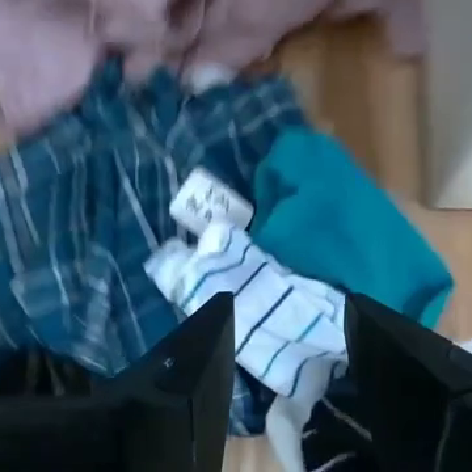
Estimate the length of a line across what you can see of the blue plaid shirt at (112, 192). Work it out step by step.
Actual span ≈ 20.9 cm
Opposite edges: (17, 347), (179, 86)
Span in the image = √((179 − 17)² + (347 − 86)²) = 307 px
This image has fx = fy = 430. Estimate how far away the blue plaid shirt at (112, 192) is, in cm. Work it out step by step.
Depth = focal length × actual span ÷ span in the image = 430 × 20.9 ÷ 307 = 29.3 cm
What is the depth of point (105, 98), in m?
0.287
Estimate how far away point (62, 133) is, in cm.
29.7
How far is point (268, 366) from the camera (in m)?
0.235
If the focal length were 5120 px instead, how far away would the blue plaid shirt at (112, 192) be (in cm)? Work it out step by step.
Depth = focal length × actual span ÷ span in the image = 5120 × 20.9 ÷ 307 = 348.6 cm
